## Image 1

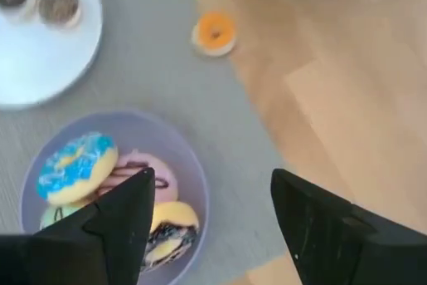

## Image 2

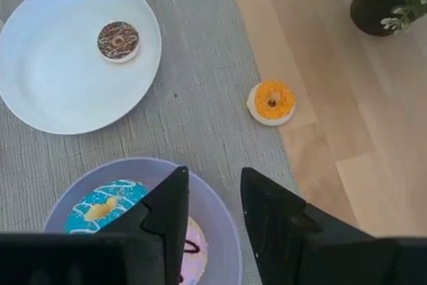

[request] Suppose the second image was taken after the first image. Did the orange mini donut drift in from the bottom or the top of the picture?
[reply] The top.
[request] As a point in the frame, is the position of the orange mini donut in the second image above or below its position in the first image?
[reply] Below.
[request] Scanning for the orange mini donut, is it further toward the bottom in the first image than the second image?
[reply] No.
